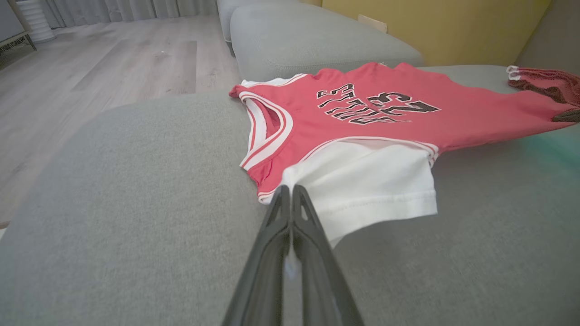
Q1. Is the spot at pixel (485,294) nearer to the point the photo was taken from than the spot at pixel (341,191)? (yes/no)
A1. no

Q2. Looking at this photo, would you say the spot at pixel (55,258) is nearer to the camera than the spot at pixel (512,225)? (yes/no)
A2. yes

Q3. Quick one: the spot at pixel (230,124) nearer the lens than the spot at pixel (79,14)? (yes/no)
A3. yes

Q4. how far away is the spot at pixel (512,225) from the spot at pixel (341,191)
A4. 0.206 metres

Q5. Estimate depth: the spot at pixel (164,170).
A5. 0.247 metres

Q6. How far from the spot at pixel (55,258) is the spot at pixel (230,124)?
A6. 0.227 metres

